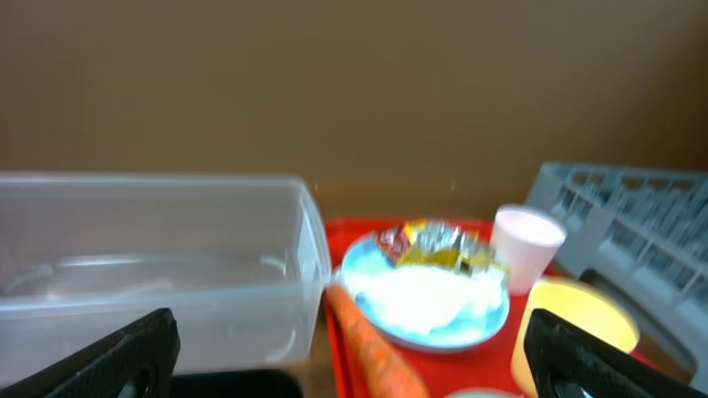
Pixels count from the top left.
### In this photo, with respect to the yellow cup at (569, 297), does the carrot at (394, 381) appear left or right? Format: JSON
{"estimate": "left"}

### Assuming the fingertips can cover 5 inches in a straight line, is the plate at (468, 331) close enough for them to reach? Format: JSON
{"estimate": false}

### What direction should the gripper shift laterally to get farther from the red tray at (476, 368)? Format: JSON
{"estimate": "left"}

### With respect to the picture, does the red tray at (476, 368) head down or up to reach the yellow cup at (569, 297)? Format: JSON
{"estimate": "up"}

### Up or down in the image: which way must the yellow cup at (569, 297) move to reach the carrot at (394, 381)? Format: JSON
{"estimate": "down"}

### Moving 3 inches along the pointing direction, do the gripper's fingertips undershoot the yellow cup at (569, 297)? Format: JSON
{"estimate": true}

